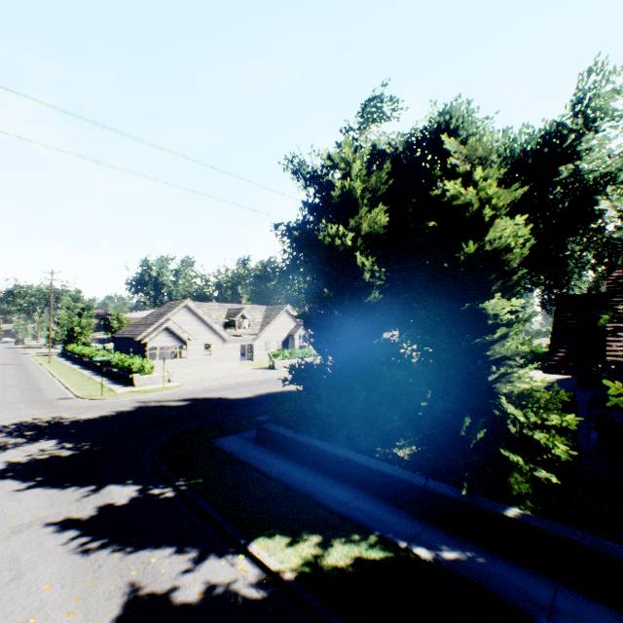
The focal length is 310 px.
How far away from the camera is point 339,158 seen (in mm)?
10602

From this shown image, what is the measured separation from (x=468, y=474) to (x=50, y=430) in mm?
16285

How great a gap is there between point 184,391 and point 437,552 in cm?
1909

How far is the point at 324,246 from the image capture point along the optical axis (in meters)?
9.92

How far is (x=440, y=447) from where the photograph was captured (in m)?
7.30

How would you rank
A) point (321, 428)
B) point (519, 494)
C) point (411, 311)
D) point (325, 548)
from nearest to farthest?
1. point (325, 548)
2. point (519, 494)
3. point (321, 428)
4. point (411, 311)

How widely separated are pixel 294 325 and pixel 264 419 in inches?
1419

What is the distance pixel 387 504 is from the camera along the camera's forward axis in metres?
7.52

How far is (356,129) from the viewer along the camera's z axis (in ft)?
45.8

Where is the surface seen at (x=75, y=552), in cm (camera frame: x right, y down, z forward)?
(-466, 476, 615)

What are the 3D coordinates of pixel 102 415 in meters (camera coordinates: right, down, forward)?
(-10.60, 5.27, 15.82)

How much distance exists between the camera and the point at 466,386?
7297 mm

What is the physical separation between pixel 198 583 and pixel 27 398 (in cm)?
2169

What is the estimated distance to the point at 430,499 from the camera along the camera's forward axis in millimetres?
7039

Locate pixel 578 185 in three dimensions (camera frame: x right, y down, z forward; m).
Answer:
(8.08, -3.81, 9.42)

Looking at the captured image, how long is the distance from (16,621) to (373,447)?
31.0 ft

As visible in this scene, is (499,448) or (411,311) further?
(411,311)

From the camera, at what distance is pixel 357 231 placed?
10.8m

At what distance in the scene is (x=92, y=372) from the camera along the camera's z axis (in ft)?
101

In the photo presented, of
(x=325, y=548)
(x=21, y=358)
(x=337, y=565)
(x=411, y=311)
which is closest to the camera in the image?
(x=337, y=565)

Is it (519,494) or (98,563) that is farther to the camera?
(519,494)

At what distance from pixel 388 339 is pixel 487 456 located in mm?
4771
